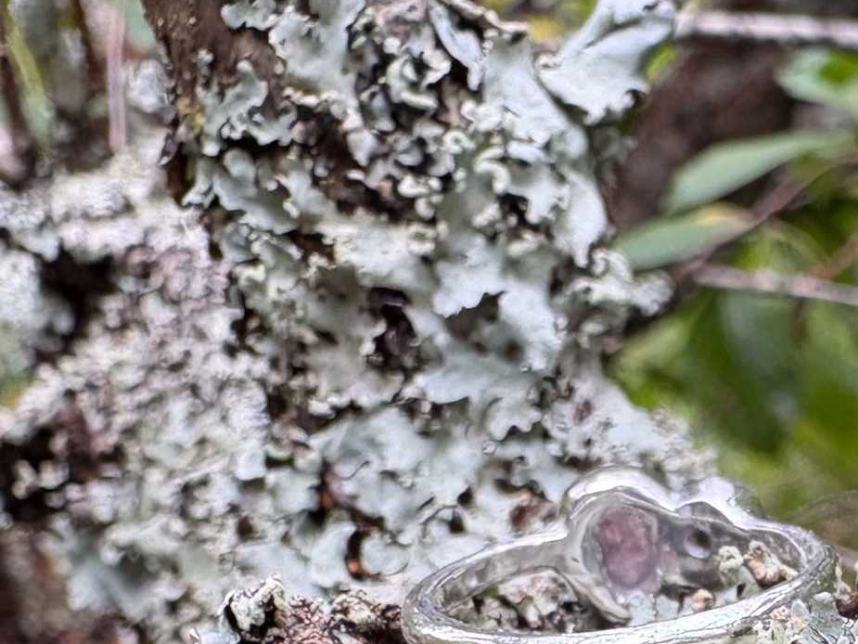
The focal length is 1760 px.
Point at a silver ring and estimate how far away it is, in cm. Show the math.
Location: (609, 567)
Edges: (404, 630), (819, 540)
Size in the image = √((819 - 404)² + (630 - 540)²) = 425 px
Real size ≈ 2.2 cm
Distance from the camera = focal length · real size / size in the image = 1760 · 2.2 / 425 = 9.1 cm
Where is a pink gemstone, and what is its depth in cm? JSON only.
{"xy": [627, 547], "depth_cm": 9.1}
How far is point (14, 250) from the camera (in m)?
0.123
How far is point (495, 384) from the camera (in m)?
0.100
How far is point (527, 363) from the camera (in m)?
0.099
